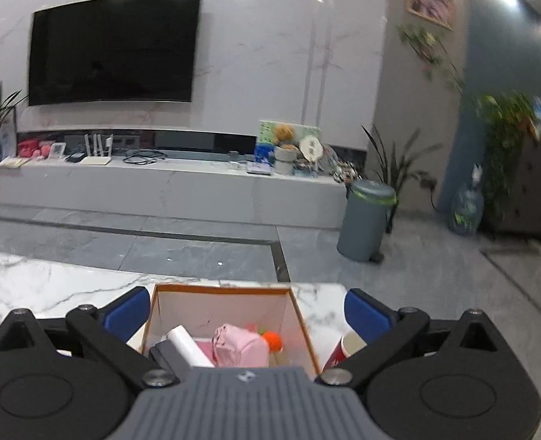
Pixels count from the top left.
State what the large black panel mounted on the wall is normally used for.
It is a television screen, normally used for watching videos or showing images.

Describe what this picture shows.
A black gripper with blue pads faces a box of assorted items on a white marbled table, in a room with a wall-mounted screen, a long low cabinet, a grey bin and green plants.

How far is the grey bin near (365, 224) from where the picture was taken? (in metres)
1.49 m

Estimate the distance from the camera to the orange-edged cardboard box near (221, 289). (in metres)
0.44 m

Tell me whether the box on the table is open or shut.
The box is open at the top.

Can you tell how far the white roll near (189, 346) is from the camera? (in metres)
0.37 m

